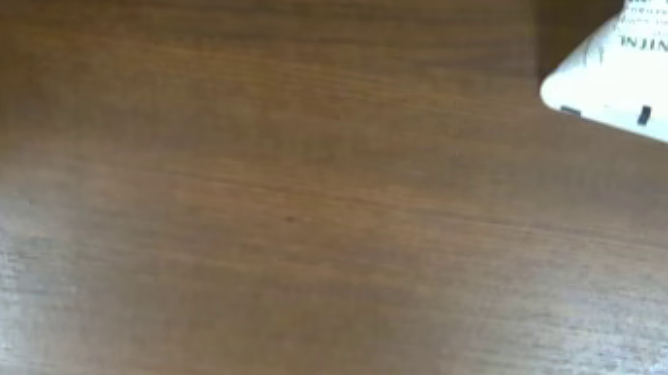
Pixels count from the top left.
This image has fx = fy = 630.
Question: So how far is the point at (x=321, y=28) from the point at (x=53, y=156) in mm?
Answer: 131

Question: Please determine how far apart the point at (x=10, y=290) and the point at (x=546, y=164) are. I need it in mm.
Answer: 253

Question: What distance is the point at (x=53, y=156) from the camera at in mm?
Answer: 273

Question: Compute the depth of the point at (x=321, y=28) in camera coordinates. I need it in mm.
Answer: 256

